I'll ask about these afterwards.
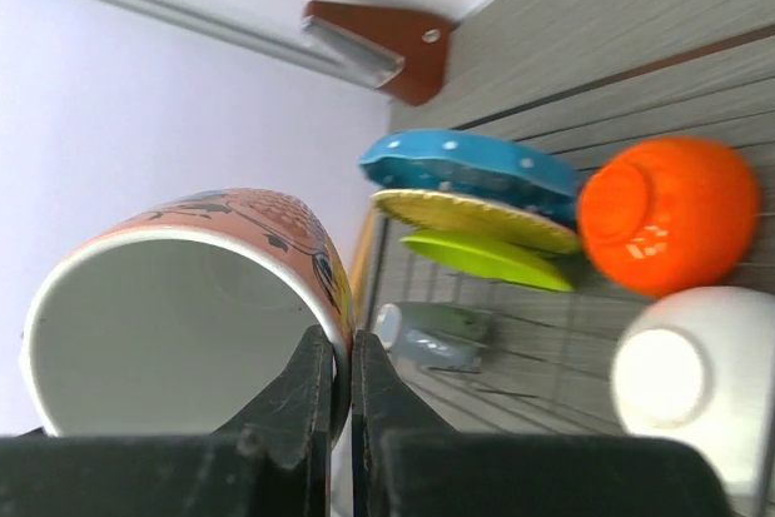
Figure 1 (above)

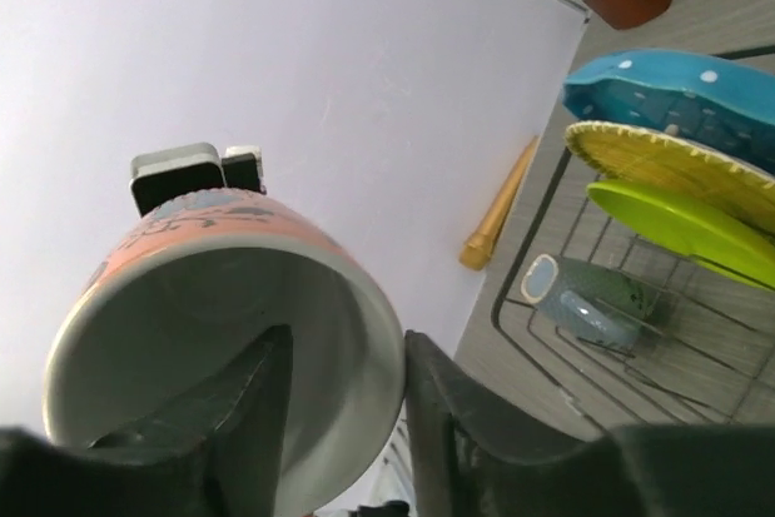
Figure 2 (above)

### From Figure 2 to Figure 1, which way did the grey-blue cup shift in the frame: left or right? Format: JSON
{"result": "left"}

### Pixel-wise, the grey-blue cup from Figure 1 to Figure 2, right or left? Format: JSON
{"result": "right"}

